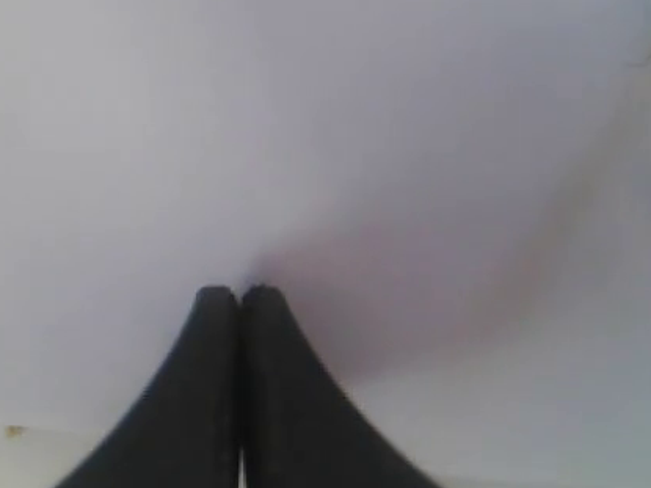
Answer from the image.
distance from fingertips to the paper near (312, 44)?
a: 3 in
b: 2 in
b
